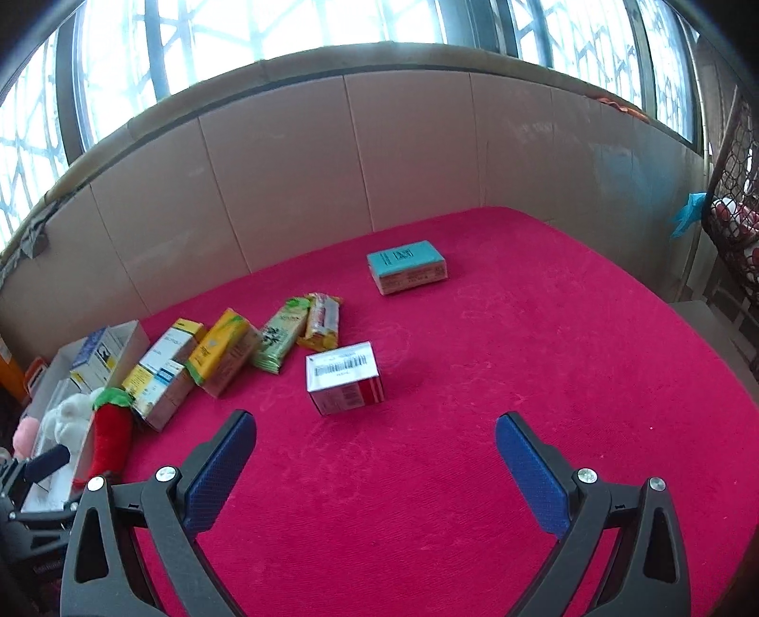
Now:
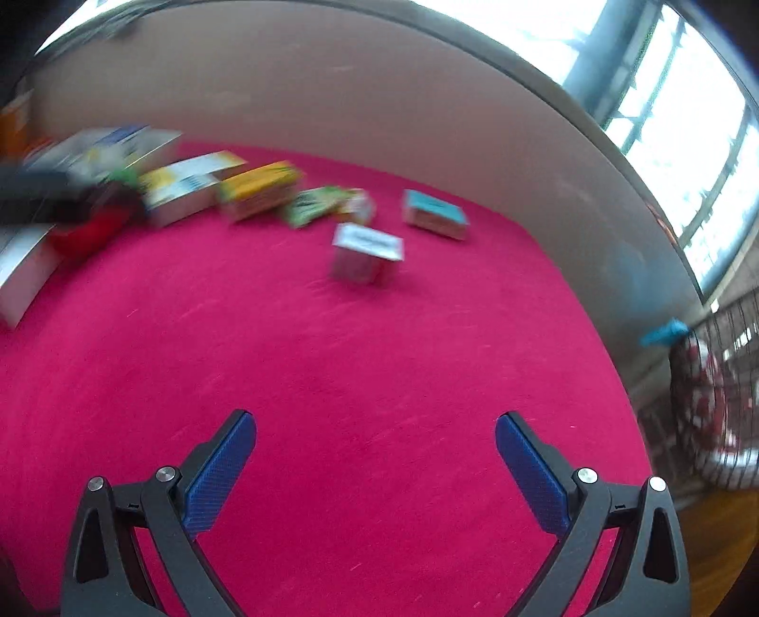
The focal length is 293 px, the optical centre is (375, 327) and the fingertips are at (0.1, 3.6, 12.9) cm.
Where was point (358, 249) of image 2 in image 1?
[332, 385]
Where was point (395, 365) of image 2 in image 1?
[424, 488]
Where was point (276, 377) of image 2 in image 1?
[312, 549]
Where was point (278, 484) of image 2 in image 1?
out of view
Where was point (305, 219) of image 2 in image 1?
[278, 360]
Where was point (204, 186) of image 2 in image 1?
[176, 374]
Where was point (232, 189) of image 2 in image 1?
[198, 367]
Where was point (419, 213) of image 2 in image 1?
[389, 279]
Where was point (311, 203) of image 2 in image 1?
[278, 336]
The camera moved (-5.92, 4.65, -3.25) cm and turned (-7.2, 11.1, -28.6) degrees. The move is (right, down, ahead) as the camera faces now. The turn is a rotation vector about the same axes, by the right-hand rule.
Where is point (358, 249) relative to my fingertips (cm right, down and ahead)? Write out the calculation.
Same point in image 1: (332, 385)
Lens distortion: small
Without the rotation = (332, 385) rotated by (7.2, -11.1, 28.6) degrees = (260, 308)
Parallax in x = 260 - 358 = -98 px
Pixels from centre = 260 - 375 = -115 px
Depth = (focal length * move right - pixels from centre * move ahead) / parallax = (293 * (-5.92) - (-115) * (-3.25)) / (-98) = (-1734.56 - 373.75) / (-98) = -2108.31 / (-98) = 21.5 cm
Right of the camera: about -1.3 cm
Down from the camera: about -5.9 cm
From the fingertips = (right, down, depth) - fingertips = (-1.3, -5.9, 21.5) - (0.1, 3.6, 12.9) = (-1.4, -9.5, 8.6) cm
Between the fingers? no
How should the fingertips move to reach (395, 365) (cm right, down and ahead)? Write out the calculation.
Same point in image 1: (424, 488)
Lens distortion: significant, but it mostly cancels in the depth
Without the rotation = (424, 488) rotated by (7.2, -11.1, 28.6) degrees = (298, 436)
Parallax in x = 298 - 395 = -97 px
Pixels from centre = 298 - 375 = -77 px
Depth = (focal length * move right - pixels from centre * move ahead) / parallax = (293 * (-5.92) - (-77) * (-3.25)) / (-97) = (-1734.56 - 250.25) / (-97) = -1984.81 / (-97) = 20.5 cm
Right of the camera = (x - centre x) * depth / focal length = (395 - 375) * 20.5 / 293 = 1.4 cm
Down from the camera = (y - centre y) * depth / focal length = (365 - 327) * 20.5 / 293 = 2.7 cm
From the fingertips = (right, down, depth) - fingertips = (1.4, 2.7, 20.5) - (0.1, 3.6, 12.9) = (1.3, -0.9, 7.6) cm
Between the fingers? no
